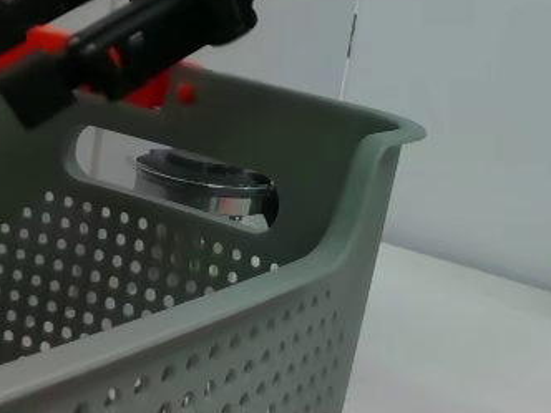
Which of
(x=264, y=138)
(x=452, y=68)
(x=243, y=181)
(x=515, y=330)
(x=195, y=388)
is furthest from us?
(x=452, y=68)

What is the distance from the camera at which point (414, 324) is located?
745 mm

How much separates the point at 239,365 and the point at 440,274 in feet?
2.032

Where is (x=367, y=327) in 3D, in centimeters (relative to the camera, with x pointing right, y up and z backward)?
(6.6, -8.7, -72.2)

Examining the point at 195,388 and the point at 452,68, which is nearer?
the point at 195,388

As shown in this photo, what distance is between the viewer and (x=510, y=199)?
2.921 ft

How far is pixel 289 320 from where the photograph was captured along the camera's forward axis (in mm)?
308

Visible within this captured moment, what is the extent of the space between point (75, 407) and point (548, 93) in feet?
2.316

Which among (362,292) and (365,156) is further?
(362,292)

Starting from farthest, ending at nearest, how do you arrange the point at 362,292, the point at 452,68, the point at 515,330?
the point at 452,68, the point at 515,330, the point at 362,292

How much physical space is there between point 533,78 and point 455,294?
0.200m

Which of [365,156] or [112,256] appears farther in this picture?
[112,256]

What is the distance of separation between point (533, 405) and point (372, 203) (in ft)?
1.143

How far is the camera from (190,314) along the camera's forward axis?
0.247 m

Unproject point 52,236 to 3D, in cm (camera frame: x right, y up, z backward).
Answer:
(-10.2, -1.4, -48.0)

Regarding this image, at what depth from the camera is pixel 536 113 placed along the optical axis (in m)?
0.865

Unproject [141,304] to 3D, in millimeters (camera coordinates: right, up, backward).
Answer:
(-59, -44, -463)

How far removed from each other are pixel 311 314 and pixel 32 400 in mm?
133

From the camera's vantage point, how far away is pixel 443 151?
913 mm

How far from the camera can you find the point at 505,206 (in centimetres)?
89.4

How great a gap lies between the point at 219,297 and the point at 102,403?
44 millimetres

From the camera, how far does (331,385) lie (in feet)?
1.191

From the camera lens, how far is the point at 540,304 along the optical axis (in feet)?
2.751
